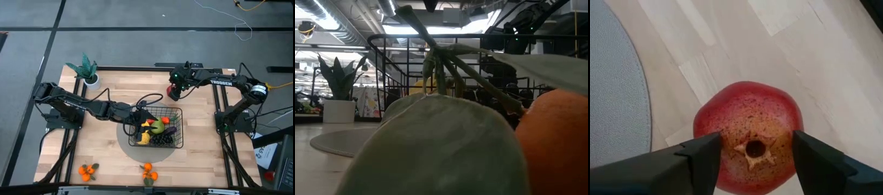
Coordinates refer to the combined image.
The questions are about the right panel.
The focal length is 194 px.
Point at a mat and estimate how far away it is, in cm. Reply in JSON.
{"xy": [593, 90], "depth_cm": 18.1}
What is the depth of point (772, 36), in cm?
18.6
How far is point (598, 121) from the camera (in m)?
0.179
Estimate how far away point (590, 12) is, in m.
0.185
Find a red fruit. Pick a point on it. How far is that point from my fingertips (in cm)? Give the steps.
Where the fingertips would meet: pixel (756, 140), depth ≈ 10.9 cm
Red fruit: pixel (749, 138), depth ≈ 10.0 cm
Ahead = object depth − fingertip depth = 10.0 − 10.9 = -0.9 cm
Right of the fingertips ≈ -0.5 cm
Down from the fingertips ≈ -0.2 cm
Straight-line distance = √(ahead² + right² + down²) = √((-0.9)² + (-0.5)² + (-0.2)²) = 1.0 cm
